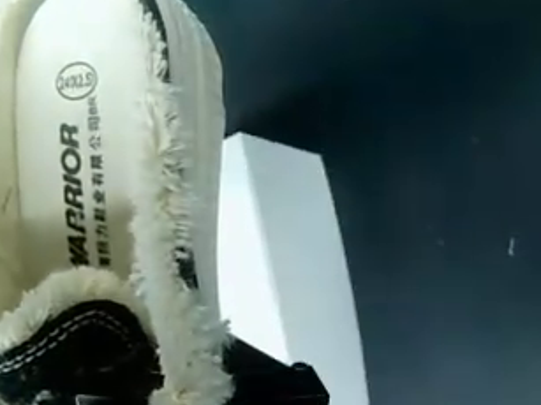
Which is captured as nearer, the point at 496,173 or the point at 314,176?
the point at 496,173

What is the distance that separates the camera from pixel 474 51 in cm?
31.0

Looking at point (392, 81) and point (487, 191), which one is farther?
point (392, 81)

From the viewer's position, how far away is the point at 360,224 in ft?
1.24

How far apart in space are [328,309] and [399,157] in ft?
0.53

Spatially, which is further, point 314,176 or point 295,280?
point 314,176

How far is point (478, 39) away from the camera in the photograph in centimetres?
30.7

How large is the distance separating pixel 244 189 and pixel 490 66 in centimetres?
27.0

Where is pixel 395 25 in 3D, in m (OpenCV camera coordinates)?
(0.142, -0.186, 0.355)

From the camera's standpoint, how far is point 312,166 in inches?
14.78

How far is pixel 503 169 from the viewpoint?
0.30 metres

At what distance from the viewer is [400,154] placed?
1.168 feet

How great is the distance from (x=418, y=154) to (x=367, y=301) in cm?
15.5

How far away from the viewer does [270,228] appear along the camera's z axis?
27.8 centimetres

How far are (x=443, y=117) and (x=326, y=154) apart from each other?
0.436ft

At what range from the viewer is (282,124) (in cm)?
43.2

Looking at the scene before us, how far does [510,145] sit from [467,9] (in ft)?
0.47

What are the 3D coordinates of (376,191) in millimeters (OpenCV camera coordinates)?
(108, -11, 370)

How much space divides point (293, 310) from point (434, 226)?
164mm

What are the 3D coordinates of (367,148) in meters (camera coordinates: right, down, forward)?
(0.102, -0.055, 0.376)

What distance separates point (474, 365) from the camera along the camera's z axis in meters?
0.30
